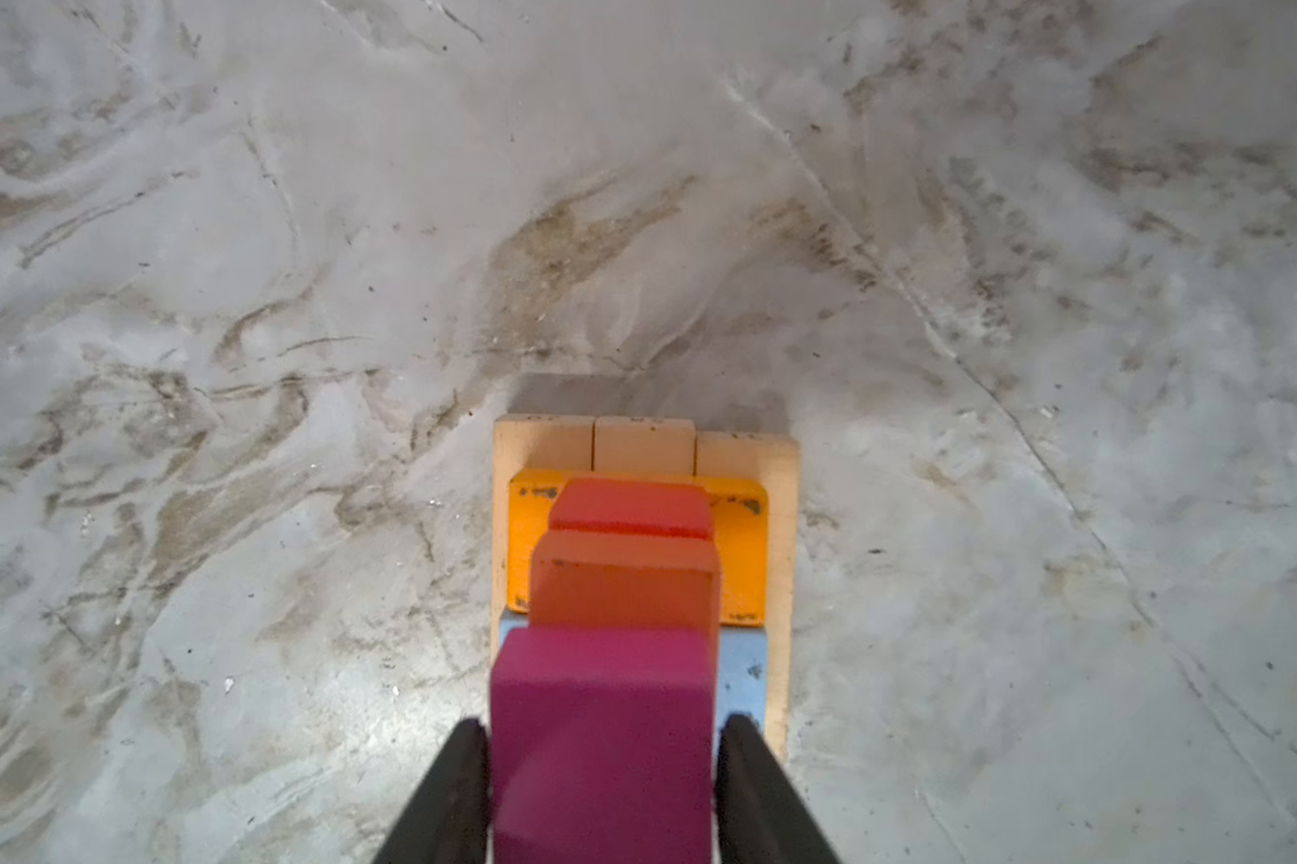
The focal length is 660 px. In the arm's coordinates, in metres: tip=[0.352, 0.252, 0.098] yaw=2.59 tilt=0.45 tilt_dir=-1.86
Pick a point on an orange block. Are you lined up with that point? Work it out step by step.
Orange block: at (608, 581)
Where the gripper would land: (597, 753)
Error right in the picture ≈ 0.001 m
Error up in the picture ≈ 0.022 m
Picture right, in the arm's axes = (cos(yaw), sin(yaw)) = (cos(2.59), sin(2.59)) = (-0.852, 0.524)
Picture up, in the arm's axes = (-sin(yaw), cos(yaw)) = (-0.524, -0.852)
Move = error right × picture right + error up × picture up = 0.001 × (-0.852, 0.524) + 0.022 × (-0.524, -0.852) = (-0.012, -0.018) m
Target = tip + move = (0.352, 0.252) + (-0.012, -0.018) = (0.340, 0.234) m
Length of the move = √((-0.012)² + (-0.018)²) = 0.022 m
Lined up (within 0.02 m)? 0.022 ≥ 0.02, so no
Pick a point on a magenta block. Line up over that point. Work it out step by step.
Magenta block: at (602, 697)
Where the gripper would land: (597, 753)
Error right in the picture ≈ 0.002 m
Error up in the picture ≈ 0.013 m
Picture right, in the arm's axes = (cos(yaw), sin(yaw)) = (cos(2.59), sin(2.59)) = (-0.852, 0.524)
Picture up, in the arm's axes = (-sin(yaw), cos(yaw)) = (-0.524, -0.852)
Move = error right × picture right + error up × picture up = 0.002 × (-0.852, 0.524) + 0.013 × (-0.524, -0.852) = (-0.009, -0.010) m
Target = tip + move = (0.352, 0.252) + (-0.009, -0.010) = (0.343, 0.242) m
Length of the move = √((-0.009)² + (-0.010)²) = 0.013 m
Lined up before the move (within 0.02 m)? 0.013 < 0.02, so yes
